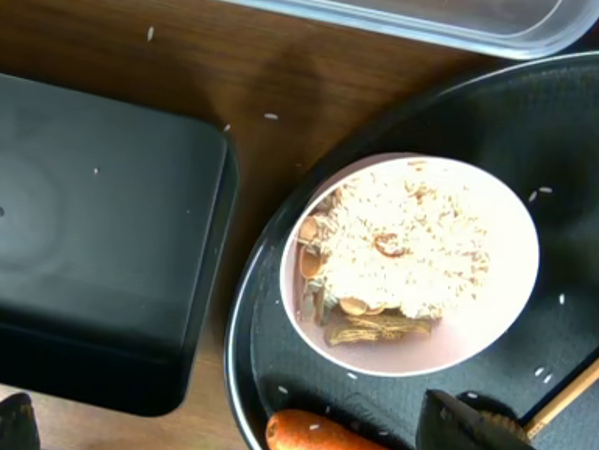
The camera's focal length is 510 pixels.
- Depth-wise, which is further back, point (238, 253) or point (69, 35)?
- point (238, 253)
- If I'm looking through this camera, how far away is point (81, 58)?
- 24.8 cm
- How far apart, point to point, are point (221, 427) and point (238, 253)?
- 14.1 cm
